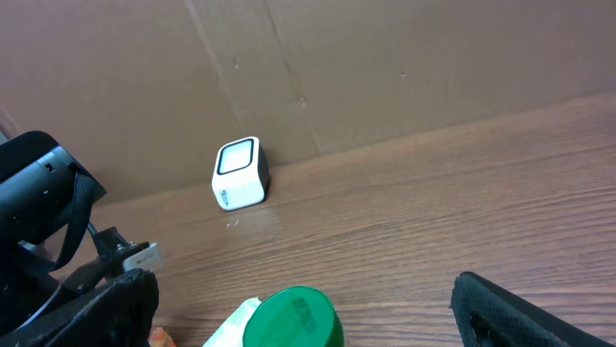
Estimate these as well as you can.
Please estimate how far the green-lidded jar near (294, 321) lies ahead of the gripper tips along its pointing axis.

About 0.076 metres.

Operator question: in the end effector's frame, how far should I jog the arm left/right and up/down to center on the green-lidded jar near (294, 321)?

0.008 metres left and 0.106 metres down.

